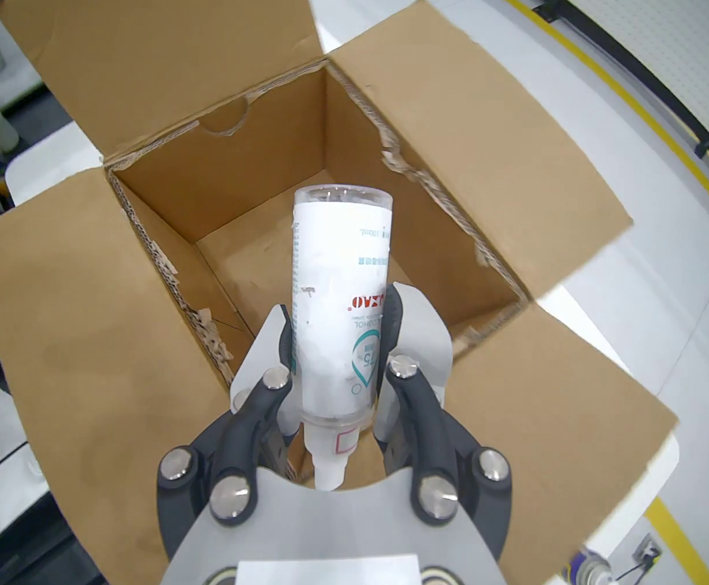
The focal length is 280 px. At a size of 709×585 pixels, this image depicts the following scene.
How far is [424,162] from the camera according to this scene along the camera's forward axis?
24.5 centimetres

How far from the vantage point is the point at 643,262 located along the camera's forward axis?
1.224 meters

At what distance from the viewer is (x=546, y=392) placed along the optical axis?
19.7 centimetres

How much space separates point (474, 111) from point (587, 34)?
2.200m

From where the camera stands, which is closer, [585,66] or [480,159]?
[480,159]

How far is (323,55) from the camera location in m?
0.262

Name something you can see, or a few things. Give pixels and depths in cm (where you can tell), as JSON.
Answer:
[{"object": "clear bottle", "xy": [341, 250]}, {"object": "cardboard box", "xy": [160, 313], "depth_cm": 19.5}]

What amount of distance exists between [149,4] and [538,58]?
6.719 feet

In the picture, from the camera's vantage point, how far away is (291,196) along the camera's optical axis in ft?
1.291

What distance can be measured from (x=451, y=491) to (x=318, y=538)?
0.096 ft

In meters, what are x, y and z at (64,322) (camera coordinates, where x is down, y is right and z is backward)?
(0.022, -0.208, -0.185)

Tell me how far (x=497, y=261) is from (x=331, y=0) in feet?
6.231

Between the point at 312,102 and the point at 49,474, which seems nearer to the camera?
the point at 49,474

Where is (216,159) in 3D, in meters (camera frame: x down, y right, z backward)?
(-0.132, -0.140, -0.274)

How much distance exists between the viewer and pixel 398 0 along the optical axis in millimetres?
1428

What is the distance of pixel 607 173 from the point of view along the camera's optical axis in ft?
4.333

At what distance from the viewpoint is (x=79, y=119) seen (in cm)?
19.2
